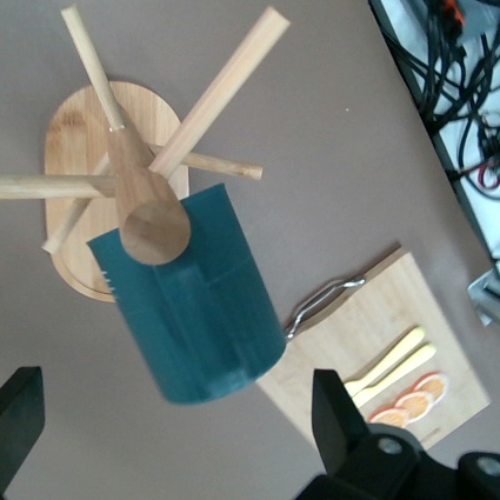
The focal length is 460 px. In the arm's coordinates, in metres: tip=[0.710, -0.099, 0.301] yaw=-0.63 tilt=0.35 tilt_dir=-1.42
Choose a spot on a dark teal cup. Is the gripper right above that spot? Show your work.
Dark teal cup: at (198, 312)
Where the gripper would land: (158, 330)
Error right in the picture ≈ 0.017 m
Error up in the picture ≈ 0.010 m
Picture right, in the arm's axes = (cos(yaw), sin(yaw)) = (cos(-0.63), sin(-0.63)) = (0.808, -0.589)
Picture up, in the arm's axes = (-sin(yaw), cos(yaw)) = (0.589, 0.808)
Move = error right × picture right + error up × picture up = 0.017 × (0.808, -0.589) + 0.010 × (0.589, 0.808) = (0.020, -0.002) m
Goal = tip + move = (0.710, -0.099) + (0.020, -0.002) = (0.730, -0.101) m
Length of the move = √(0.020² + (-0.002)²) = 0.02010 m
Lined up (within 0.02 m)? 0.02010 ≥ 0.02, so no
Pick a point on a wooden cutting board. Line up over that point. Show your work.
Wooden cutting board: at (350, 334)
Where the gripper would land: (158, 330)
Error right in the picture ≈ 0.264 m
Error up in the picture ≈ -0.202 m
Picture right, in the arm's axes = (cos(yaw), sin(yaw)) = (cos(-0.63), sin(-0.63)) = (0.808, -0.589)
Picture up, in the arm's axes = (-sin(yaw), cos(yaw)) = (0.589, 0.808)
Move = error right × picture right + error up × picture up = 0.264 × (0.808, -0.589) + (-0.202) × (0.589, 0.808) = (0.094, -0.319) m
Goal = tip + move = (0.710, -0.099) + (0.094, -0.319) = (0.804, -0.418) m
Length of the move = √(0.094² + (-0.319)²) = 0.333 m
Lined up already (within 0.02 m)? 0.333 ≥ 0.02, so no
